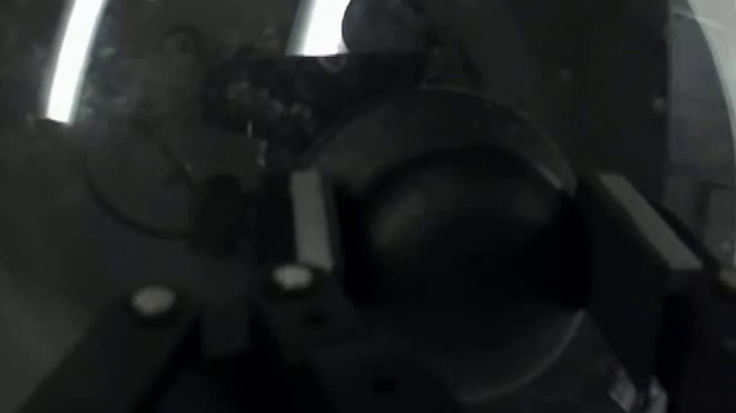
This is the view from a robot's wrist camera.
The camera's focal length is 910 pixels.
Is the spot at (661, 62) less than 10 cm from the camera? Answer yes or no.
No
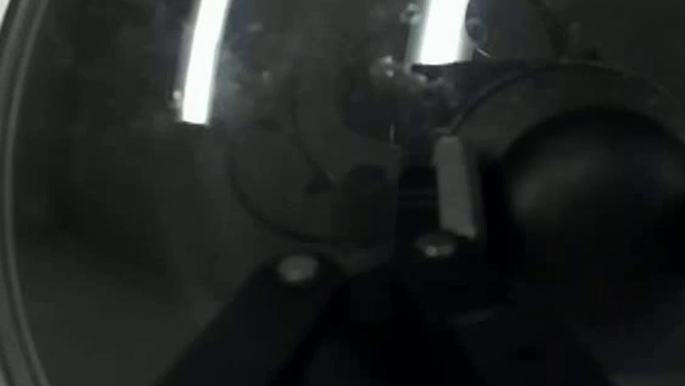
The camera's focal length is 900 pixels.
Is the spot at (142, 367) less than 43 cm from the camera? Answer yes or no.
Yes
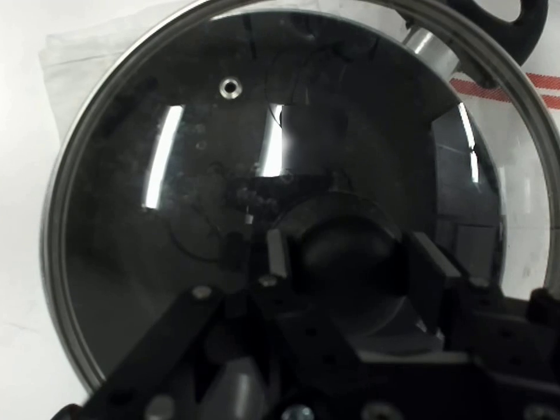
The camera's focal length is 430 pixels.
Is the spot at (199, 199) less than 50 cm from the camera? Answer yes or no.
Yes
